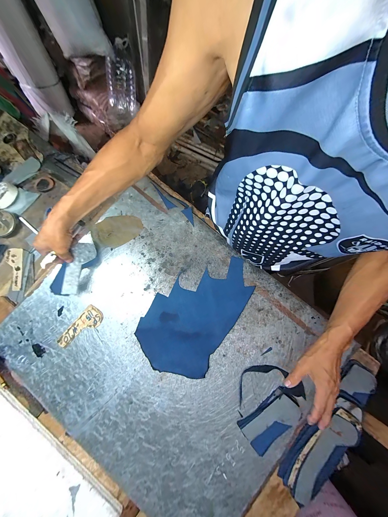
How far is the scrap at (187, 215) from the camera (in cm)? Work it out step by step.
Edges: (181, 210), (193, 225)
True size ≈ 5.8 cm
Apparent size = √((193 − 181)² + (225 − 210)²) = 19 px
Focal length ≈ 180 px
Depth = focal length × true size ÷ apparent size = 180 × 5.8 ÷ 19 = 54.9 cm
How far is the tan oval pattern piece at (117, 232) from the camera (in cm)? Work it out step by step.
Edges: (94, 243), (140, 219)
True size ≈ 15.1 cm
Apparent size = √((140 − 94)² + (243 − 219)²) = 52 px
Depth = focal length × true size ÷ apparent size = 180 × 15.1 ÷ 52 = 52.3 cm
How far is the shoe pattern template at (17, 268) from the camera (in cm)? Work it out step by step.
Edges: (13, 248), (13, 291)
True size ≈ 12.7 cm
Apparent size = 291 − 248 = 43 px
Depth = focal length × true size ÷ apparent size = 180 × 12.7 ÷ 43 = 53.2 cm
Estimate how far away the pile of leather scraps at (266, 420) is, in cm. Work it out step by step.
Edges: (245, 438), (303, 390)
True size ≈ 18.3 cm
Apparent size = √((303 − 245)² + (438 − 390)²) = 75 px
Depth = focal length × true size ÷ apparent size = 180 × 18.3 ÷ 75 = 43.9 cm
